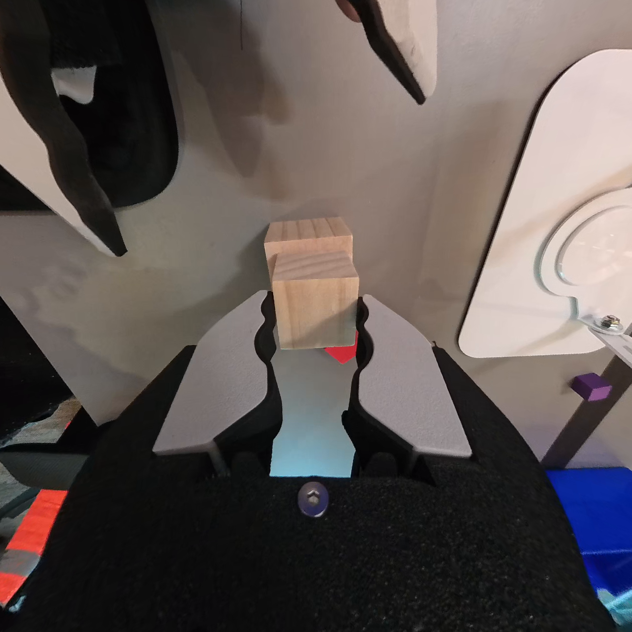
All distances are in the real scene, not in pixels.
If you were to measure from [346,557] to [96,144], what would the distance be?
21.1cm

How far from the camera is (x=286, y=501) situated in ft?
0.160

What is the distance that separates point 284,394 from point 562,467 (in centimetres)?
45.3

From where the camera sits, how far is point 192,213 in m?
0.185

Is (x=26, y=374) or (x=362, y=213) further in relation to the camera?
(x=26, y=374)

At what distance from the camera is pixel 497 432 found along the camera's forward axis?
0.065 meters

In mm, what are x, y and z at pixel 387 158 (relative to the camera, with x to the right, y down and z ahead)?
(47, -104, 175)

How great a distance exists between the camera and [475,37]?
0.147 meters

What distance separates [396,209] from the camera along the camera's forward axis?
19.2 cm

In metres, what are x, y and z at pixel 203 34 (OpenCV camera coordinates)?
(-0.059, -0.148, 0.139)

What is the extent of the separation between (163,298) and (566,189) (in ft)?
1.028

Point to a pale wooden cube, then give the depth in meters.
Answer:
(316,307), 0.124 meters

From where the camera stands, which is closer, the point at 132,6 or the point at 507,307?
the point at 132,6

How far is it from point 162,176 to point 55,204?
0.280 feet

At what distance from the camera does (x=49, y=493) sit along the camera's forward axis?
1095mm

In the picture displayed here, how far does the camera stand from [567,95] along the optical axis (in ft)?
0.524

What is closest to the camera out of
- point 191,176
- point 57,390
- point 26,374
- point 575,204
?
point 191,176

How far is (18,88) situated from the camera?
0.074 meters
